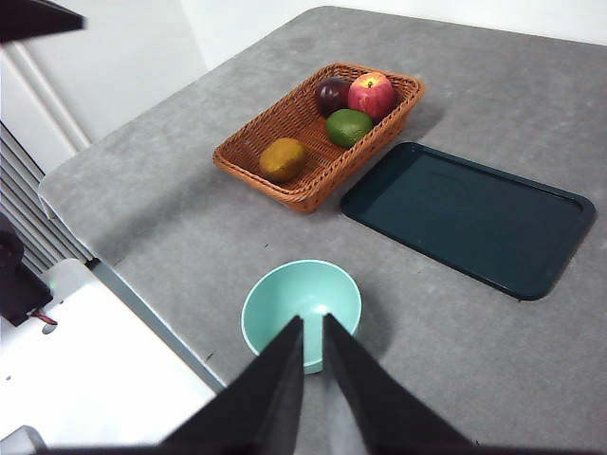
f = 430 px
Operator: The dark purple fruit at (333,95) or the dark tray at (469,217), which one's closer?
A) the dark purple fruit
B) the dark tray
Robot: B
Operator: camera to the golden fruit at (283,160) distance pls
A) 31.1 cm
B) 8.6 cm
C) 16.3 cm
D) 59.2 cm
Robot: D
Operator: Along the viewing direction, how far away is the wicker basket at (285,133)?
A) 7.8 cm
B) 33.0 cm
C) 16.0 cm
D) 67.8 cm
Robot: D
